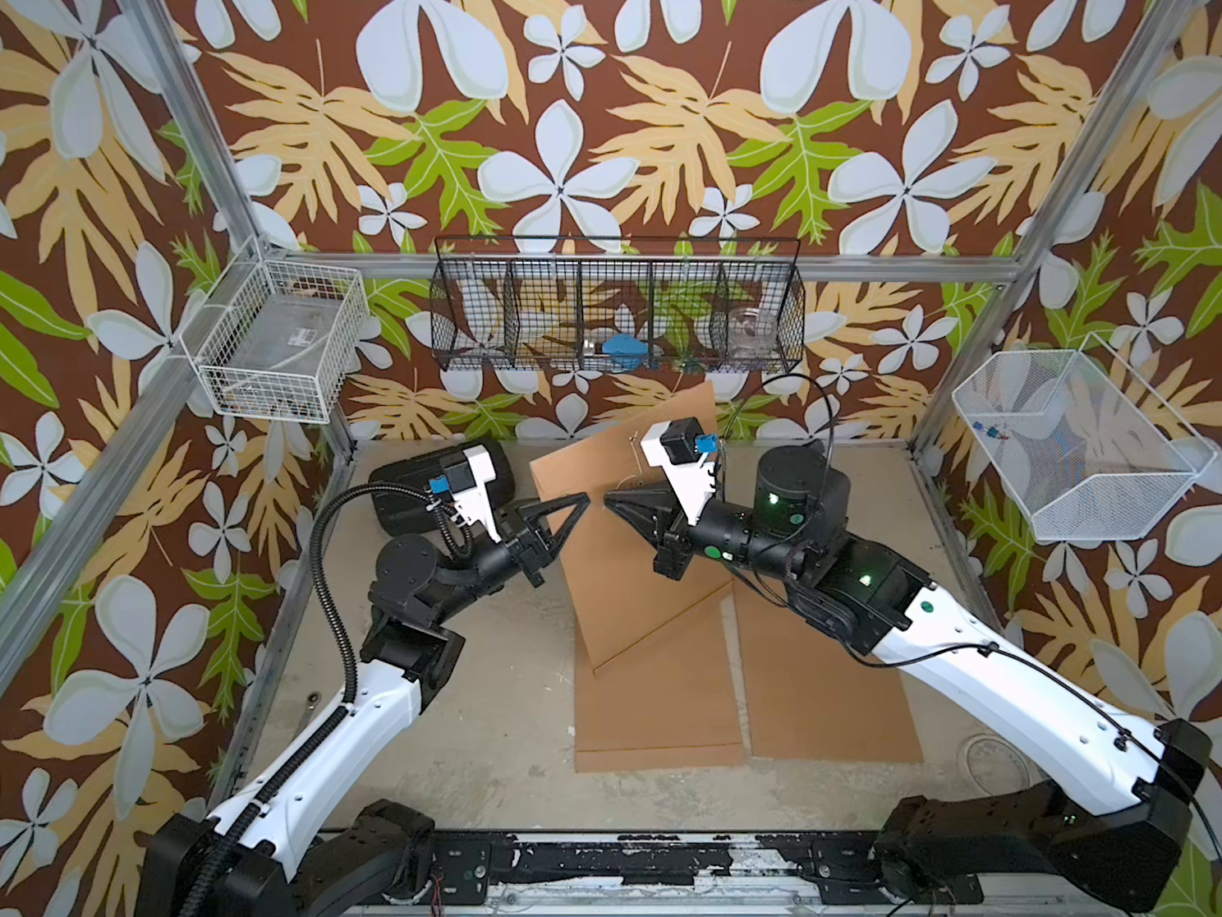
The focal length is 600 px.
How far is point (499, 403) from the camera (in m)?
1.20
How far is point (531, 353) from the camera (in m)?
1.11
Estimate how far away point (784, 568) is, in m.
0.52
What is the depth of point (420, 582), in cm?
53.1
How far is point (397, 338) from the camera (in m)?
1.08
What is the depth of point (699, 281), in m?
0.96
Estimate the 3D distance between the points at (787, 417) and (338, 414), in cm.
90.4
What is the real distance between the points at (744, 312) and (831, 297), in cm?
18.0
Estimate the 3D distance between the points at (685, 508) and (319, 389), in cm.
53.1
